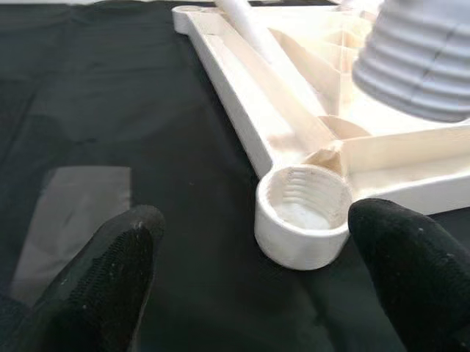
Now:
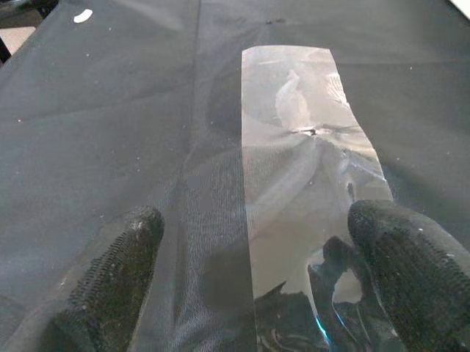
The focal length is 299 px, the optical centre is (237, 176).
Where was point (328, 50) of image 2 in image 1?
[129, 168]
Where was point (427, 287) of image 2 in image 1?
on the gripper
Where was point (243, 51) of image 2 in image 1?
[48, 171]
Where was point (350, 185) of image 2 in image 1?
hidden
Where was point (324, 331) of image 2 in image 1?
out of view
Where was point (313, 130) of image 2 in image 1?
hidden
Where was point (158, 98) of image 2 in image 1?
out of view
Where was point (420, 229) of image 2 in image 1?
on the gripper
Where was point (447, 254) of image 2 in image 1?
on the gripper
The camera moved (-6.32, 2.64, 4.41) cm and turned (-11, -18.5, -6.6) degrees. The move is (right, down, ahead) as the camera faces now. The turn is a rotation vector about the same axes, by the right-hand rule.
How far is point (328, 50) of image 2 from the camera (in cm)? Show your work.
In image 1: (129, 168)
Lens distortion: small
With the camera's turn undone = (129, 168) rotated by (11, 18.5, 6.6) degrees = (233, 105)
Parallax in x = 233 - 328 = -95 px
Pixels from centre = 233 - 237 = -4 px
Depth = (focal length · move right - pixels from centre · move ahead) / parallax = (299 · (-6.32) - (-4) · 4.41) / (-95) = (-1889.68 - (-17.64)) / (-95) = -1872.04 / (-95) = 19.7 cm
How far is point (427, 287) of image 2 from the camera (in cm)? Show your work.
In image 1: it moves with the camera, so can't triangulate
Estimated depth ≈ 6.5 cm
